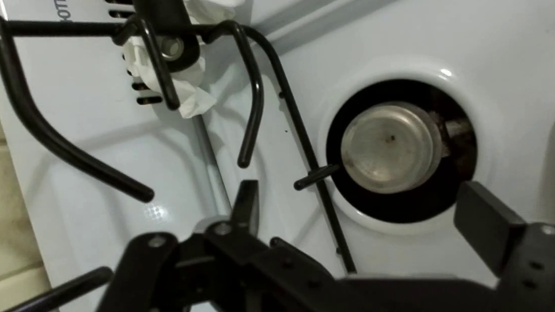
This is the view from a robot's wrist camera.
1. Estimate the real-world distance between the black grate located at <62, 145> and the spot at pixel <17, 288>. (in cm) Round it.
Estimated: 15 cm.
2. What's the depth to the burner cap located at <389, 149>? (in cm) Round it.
Its depth is about 24 cm.
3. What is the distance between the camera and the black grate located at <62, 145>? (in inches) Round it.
It's roughly 5 in from the lens.
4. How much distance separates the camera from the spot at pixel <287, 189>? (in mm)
Roughly 294 mm.
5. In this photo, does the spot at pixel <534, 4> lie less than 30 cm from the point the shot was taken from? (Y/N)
Y
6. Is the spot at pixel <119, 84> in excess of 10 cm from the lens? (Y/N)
Y
